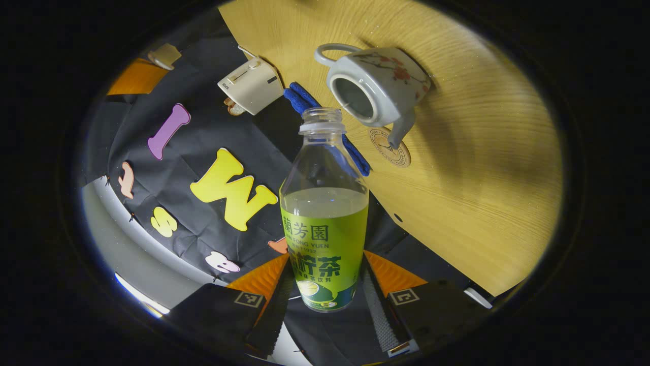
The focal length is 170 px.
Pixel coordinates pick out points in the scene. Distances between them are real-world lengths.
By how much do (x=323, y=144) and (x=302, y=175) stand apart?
0.98 inches

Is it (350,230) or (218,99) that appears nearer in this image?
(350,230)

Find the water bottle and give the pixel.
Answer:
(325, 218)

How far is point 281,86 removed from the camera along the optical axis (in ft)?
1.464

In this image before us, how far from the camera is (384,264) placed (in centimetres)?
10.2

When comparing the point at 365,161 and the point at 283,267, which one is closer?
the point at 283,267

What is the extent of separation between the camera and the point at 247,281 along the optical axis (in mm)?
79

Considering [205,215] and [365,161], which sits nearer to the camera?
[365,161]

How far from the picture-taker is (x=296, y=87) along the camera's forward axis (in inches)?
13.54

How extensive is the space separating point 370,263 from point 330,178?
0.079 m

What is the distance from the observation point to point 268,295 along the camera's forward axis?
0.068m

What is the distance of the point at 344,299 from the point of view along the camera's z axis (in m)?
0.108

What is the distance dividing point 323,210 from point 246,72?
1.668ft

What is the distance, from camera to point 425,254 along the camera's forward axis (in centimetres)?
68.2

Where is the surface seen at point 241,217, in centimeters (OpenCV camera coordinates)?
(-42.1, 17.4, 72.8)

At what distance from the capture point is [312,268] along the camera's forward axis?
0.095 metres

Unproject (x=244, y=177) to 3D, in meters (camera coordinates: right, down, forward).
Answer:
(-0.366, -0.047, 0.668)

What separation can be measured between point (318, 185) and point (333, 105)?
32.0cm

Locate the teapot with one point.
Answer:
[376, 86]

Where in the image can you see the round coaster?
[399, 157]
